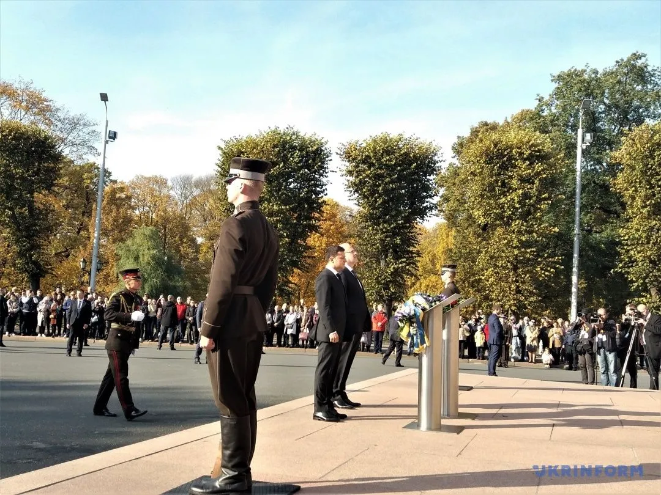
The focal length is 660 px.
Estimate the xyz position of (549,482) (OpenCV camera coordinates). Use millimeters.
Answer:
(1676, 1797, 5039)

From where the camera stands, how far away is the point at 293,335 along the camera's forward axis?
25.5 meters

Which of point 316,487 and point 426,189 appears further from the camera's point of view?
point 426,189

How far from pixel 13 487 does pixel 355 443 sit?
3.04 meters

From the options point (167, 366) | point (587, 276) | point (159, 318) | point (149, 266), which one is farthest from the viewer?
point (149, 266)

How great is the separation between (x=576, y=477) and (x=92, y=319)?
853 inches

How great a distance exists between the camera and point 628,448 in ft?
21.4

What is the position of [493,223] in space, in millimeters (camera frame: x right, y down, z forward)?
(8120, -1204, 32844)

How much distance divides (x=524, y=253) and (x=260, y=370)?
20.3 m

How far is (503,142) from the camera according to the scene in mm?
32938

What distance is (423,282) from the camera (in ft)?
171

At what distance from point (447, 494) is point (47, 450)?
147 inches

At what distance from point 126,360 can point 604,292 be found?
35534mm

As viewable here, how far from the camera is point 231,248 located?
432 centimetres

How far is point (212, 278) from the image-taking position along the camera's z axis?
435 cm

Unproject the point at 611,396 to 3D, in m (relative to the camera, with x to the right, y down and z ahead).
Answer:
(4.95, 2.63, 11.64)

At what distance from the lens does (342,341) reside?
8188 millimetres

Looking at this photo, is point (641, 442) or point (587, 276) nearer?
point (641, 442)

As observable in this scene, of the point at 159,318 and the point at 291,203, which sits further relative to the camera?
the point at 291,203

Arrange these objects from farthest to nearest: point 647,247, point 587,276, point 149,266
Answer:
point 149,266 > point 587,276 > point 647,247

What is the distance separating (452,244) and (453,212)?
6.98 feet

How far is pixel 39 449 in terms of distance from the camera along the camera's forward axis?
6.09 m

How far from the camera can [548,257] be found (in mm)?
32812
